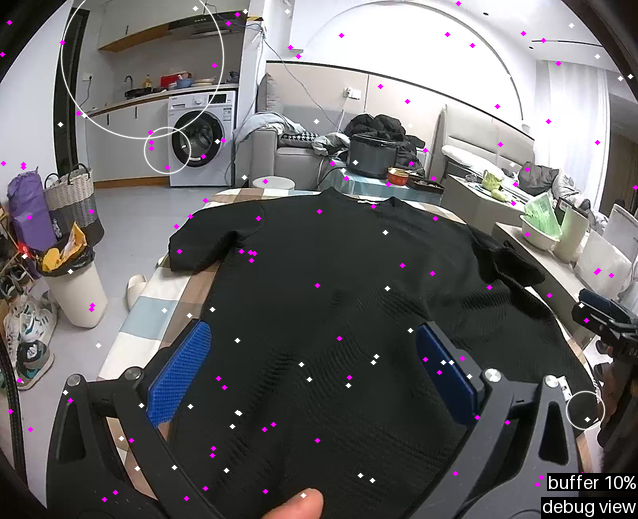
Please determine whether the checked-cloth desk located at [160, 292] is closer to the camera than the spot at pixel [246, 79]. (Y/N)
Y
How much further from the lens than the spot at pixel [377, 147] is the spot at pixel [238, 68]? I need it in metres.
around 0.77 m
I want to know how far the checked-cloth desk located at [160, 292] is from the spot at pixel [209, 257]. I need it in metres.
around 0.10 m
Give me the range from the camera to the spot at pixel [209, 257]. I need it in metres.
around 0.39 m
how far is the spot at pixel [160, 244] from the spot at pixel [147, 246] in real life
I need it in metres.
around 0.09 m
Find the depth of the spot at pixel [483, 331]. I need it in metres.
around 0.30 m
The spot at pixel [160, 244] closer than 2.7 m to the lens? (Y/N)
Y
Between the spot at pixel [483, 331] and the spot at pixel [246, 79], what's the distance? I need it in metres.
around 2.47 m
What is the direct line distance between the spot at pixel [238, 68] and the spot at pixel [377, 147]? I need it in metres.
around 2.06 m
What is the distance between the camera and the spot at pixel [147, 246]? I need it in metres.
around 1.35 m
